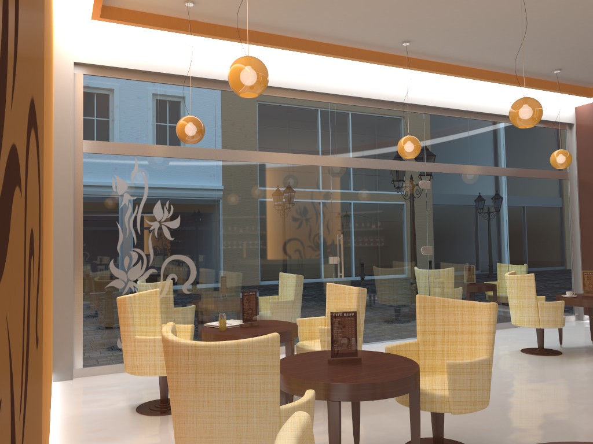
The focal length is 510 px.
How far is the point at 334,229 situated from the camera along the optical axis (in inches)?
279

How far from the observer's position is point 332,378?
2783 millimetres

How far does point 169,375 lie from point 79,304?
3739mm

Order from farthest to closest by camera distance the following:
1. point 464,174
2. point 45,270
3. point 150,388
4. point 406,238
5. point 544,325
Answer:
point 464,174 → point 406,238 → point 544,325 → point 150,388 → point 45,270

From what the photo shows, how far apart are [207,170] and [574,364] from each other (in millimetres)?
4858

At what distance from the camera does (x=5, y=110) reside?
1.74 ft

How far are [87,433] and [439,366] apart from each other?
8.84 feet

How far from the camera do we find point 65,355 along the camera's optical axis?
5527 mm

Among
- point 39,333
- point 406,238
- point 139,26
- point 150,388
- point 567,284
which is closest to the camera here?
point 39,333

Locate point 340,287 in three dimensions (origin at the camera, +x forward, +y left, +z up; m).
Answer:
(5.24, -0.45, -0.66)

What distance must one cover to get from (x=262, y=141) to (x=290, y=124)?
49cm

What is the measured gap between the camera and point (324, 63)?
6.97 meters

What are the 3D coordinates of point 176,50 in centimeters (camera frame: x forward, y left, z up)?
(621, 145, 208)

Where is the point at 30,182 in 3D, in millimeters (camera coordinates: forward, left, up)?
(1027, 531, 79)

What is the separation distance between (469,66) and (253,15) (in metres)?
3.52

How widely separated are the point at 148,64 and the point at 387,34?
2.92 meters

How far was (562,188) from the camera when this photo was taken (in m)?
9.07

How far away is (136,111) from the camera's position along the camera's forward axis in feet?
19.9

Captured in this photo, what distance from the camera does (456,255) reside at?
798 centimetres

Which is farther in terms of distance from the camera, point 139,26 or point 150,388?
point 139,26

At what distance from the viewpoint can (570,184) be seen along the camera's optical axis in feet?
30.0

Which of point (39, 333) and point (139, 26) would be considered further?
point (139, 26)

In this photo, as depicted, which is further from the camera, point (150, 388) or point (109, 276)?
point (109, 276)
